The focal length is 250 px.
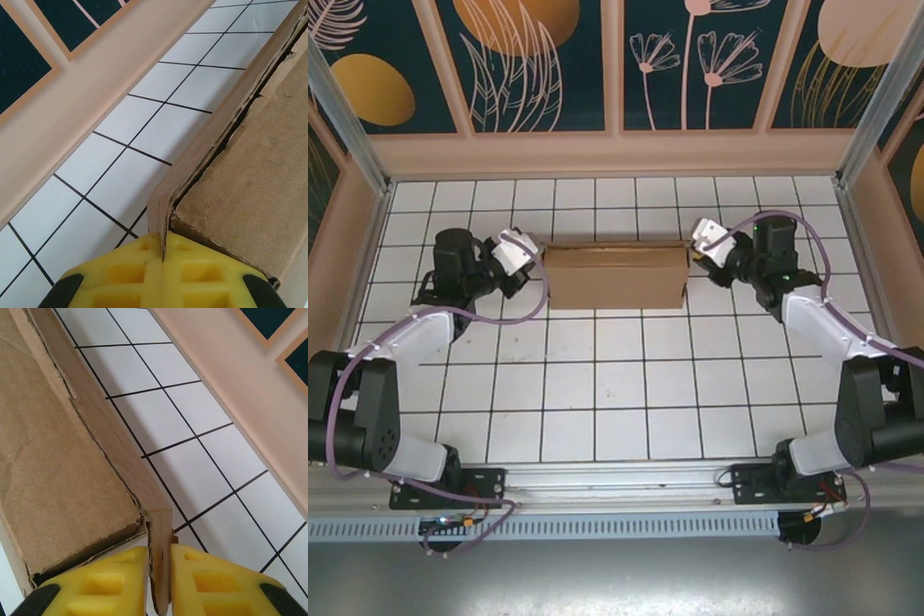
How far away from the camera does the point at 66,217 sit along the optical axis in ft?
1.158

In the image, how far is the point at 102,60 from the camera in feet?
1.562

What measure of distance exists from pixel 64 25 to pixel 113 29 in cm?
9.8

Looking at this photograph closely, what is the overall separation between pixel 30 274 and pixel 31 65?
302 millimetres

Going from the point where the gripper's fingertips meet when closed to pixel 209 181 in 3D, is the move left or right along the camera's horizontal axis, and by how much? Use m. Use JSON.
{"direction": "right", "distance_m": 0.020}

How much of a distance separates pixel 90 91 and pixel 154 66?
139 mm

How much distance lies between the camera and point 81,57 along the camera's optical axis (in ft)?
1.466

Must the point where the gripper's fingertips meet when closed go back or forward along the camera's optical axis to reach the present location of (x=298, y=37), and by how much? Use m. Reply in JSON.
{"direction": "forward", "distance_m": 0.046}

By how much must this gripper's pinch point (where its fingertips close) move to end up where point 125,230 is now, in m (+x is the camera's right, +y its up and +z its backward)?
(-0.036, -0.056, -0.208)

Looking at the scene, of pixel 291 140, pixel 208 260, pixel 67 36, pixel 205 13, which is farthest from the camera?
pixel 205 13

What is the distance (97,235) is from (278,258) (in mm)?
267

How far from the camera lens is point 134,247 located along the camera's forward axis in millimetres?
80

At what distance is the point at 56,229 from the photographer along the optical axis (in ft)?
1.139

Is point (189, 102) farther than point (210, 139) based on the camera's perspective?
Yes

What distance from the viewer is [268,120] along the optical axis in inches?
4.49

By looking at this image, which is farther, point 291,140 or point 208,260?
point 291,140

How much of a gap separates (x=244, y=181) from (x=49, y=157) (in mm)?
415

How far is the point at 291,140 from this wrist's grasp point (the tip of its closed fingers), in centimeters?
6.9

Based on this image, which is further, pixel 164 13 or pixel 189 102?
pixel 164 13

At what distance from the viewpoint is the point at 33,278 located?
12.27 inches

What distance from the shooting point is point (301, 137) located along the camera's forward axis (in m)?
0.104

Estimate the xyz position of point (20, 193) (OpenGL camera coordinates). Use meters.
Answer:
(-0.228, -0.067, -0.432)

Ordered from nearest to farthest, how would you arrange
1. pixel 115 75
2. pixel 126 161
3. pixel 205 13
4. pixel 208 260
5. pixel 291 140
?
pixel 208 260 → pixel 291 140 → pixel 126 161 → pixel 115 75 → pixel 205 13

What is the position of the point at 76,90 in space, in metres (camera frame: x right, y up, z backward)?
(-0.139, 0.114, -0.457)

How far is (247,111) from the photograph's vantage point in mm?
121

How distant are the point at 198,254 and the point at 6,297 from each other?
33.9 centimetres

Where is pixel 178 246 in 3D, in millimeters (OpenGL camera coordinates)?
(8, -30, -82)
